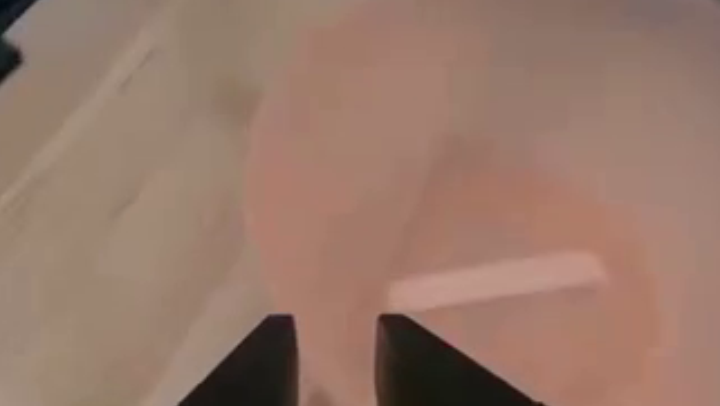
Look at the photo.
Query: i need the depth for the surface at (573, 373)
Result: 238 millimeters
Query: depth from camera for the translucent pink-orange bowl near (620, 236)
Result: 269 millimeters
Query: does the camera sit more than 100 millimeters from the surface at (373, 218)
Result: yep
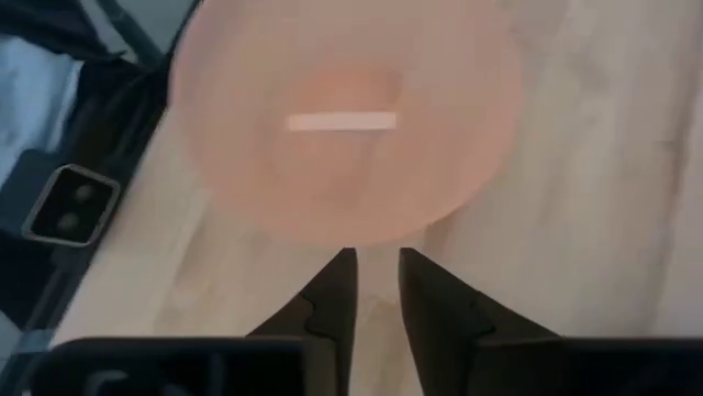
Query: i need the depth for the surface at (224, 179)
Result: 233 millimeters
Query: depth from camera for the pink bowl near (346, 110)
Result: 241 millimeters
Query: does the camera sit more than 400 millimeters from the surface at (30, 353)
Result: nope
